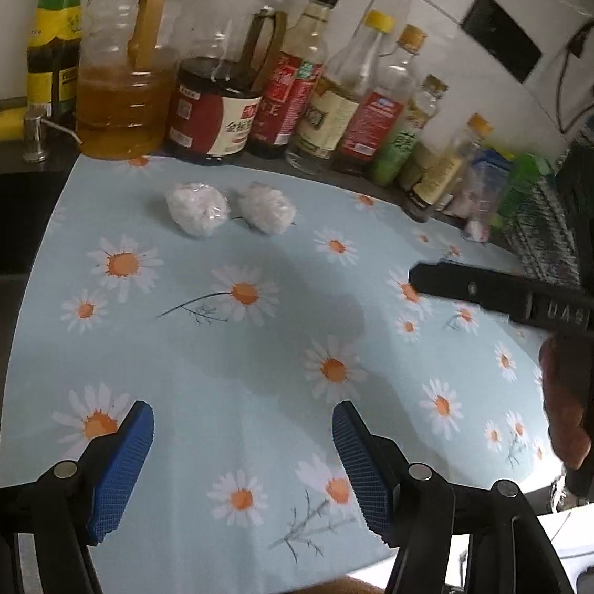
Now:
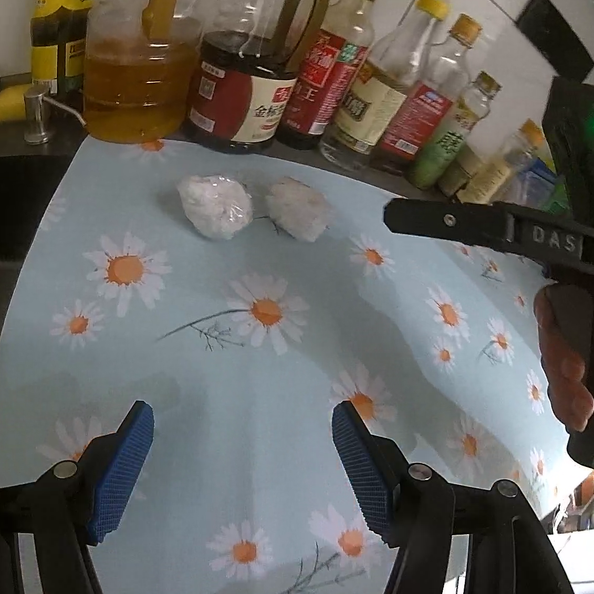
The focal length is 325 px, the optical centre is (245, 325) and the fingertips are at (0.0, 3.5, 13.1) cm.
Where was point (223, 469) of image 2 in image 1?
[216, 425]
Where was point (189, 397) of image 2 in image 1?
[183, 366]
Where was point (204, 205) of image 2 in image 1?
[188, 207]
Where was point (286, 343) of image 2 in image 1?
[263, 318]
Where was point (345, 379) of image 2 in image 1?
[317, 347]
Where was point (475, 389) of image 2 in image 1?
[442, 356]
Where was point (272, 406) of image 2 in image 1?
[255, 370]
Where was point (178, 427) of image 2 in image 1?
[175, 390]
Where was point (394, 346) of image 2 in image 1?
[359, 320]
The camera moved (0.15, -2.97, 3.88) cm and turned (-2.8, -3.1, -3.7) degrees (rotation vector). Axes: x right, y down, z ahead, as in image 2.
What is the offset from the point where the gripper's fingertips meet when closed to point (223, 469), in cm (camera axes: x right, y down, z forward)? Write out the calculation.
Same point in image 1: (216, 425)
Lens distortion: too large to triangulate
Depth ≈ 18.1 cm
Right of the camera ≈ -1.3 cm
Down from the camera ≈ 8.6 cm
Offset = (right, down, depth) − fingertips = (-1.3, 8.6, 18.1) − (0.0, 3.5, 13.1) = (-1.3, 5.1, 5.0) cm
Would the fingertips close on that exact spot? no
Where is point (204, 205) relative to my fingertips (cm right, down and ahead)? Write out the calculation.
Same point in image 1: (188, 207)
Lens distortion: too large to triangulate
Depth ≈ 21.6 cm
Right of the camera ≈ -2.9 cm
Down from the camera ≈ -8.4 cm
Offset = (right, down, depth) − fingertips = (-2.9, -8.4, 21.6) − (0.0, 3.5, 13.1) = (-2.9, -11.9, 8.5) cm
Would the fingertips close on that exact spot? no
